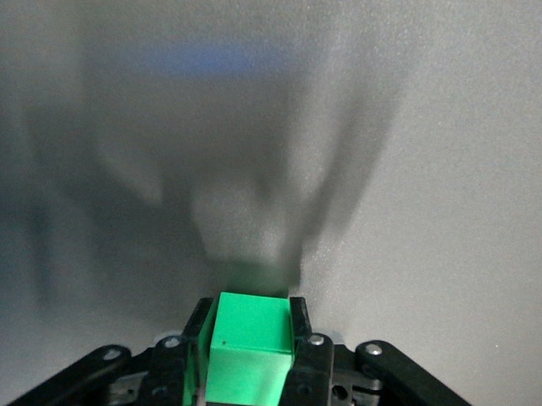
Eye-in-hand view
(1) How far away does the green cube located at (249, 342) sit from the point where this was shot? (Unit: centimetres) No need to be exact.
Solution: The green cube located at (249, 342) sits about 13 centimeters away.
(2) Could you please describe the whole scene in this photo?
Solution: A black robotic gripper reaches in from the bottom of the view, with a bright block held at its fingers. Behind it is a plain grey, slightly shiny surface with blurry dark shadows or reflections and a faint bluish patch near the top.
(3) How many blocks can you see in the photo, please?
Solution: There is one block.
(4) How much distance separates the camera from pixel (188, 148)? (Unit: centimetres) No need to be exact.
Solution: The camera is 14 centimeters from pixel (188, 148).
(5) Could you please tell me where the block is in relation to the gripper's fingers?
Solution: Between the fingers
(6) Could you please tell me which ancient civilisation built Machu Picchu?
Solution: Machu Picchu was built by the Inca civilisation.
